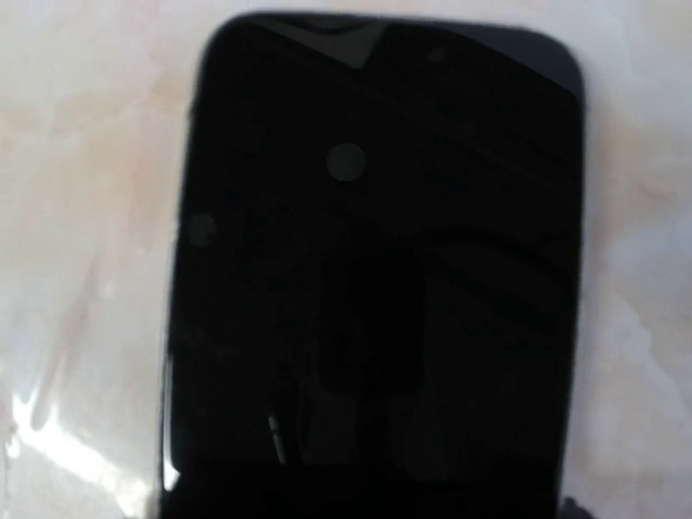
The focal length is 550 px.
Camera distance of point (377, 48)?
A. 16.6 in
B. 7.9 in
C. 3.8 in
C. 3.8 in
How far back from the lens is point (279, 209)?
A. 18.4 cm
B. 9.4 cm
B. 9.4 cm
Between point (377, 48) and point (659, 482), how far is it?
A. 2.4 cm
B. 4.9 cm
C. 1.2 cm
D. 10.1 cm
D. 10.1 cm
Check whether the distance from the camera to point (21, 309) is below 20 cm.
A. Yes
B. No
A. Yes
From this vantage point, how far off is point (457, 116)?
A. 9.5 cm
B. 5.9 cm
A. 9.5 cm
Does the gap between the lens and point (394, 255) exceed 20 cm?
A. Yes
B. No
B. No
